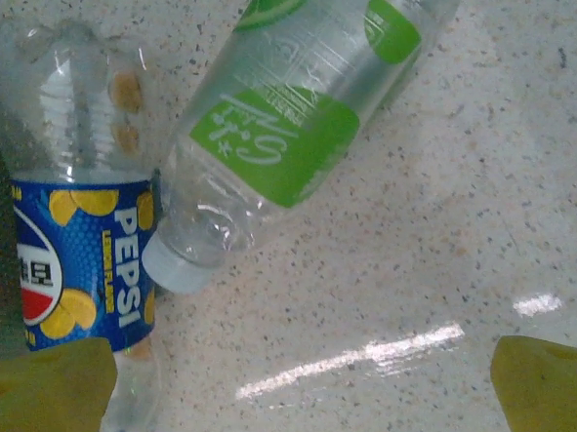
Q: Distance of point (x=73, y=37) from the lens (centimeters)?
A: It's 15.0 centimeters away.
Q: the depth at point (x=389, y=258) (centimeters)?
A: Roughly 18.2 centimeters from the viewpoint.
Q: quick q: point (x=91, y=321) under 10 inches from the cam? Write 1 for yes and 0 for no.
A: 1
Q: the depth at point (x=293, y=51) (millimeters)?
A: Close to 119 millimeters.
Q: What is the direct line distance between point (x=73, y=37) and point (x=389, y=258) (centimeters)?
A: About 16.4 centimeters.
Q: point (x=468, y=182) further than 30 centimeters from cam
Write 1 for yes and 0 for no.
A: 0
